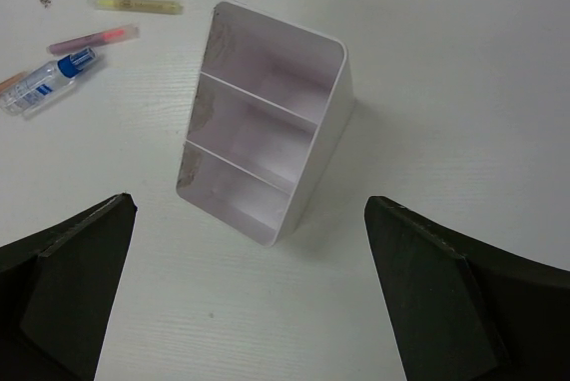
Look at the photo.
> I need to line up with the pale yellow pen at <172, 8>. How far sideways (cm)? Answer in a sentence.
Centering the tool tip on the pale yellow pen at <172, 8> calls for a sideways translation of 8 cm to the left.
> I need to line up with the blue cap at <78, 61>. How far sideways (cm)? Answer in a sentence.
Centering the tool tip on the blue cap at <78, 61> calls for a sideways translation of 19 cm to the left.
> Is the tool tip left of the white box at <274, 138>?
yes
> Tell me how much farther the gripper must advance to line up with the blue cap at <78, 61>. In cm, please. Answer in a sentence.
Along the tool axis, the blue cap at <78, 61> sits beyond the tool tip by 27 cm.
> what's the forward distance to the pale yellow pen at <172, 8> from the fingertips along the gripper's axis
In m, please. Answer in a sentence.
In the pointing direction, the distance still to close between the jaws and the pale yellow pen at <172, 8> is 0.30 m.
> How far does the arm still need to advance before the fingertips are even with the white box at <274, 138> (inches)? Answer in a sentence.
The white box at <274, 138> lies ahead of the gripper tips, along the gripper axis, by 7 in.
